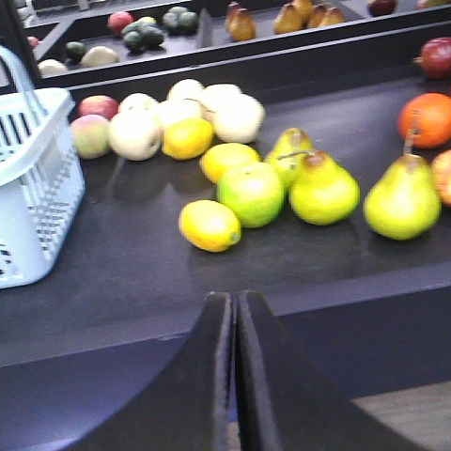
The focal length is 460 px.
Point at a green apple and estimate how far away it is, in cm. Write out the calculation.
Location: (250, 188)
Edge pixels: (230, 168), (276, 216)
Apparent span = √((276 − 230)² + (216 − 168)²) = 66 px
True span ≈ 8.2 cm
Depth = focal length × true span / apparent span = 460 × 8.2 / 66 = 57.2 cm
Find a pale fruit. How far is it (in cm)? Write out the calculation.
Location: (135, 132)
Edge pixels: (109, 134), (161, 134)
Apparent span = 161 − 109 = 52 px
True span ≈ 8.3 cm
Depth = focal length × true span / apparent span = 460 × 8.3 / 52 = 73.4 cm
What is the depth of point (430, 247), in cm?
49.7
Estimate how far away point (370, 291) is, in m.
0.35
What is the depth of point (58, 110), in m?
0.59
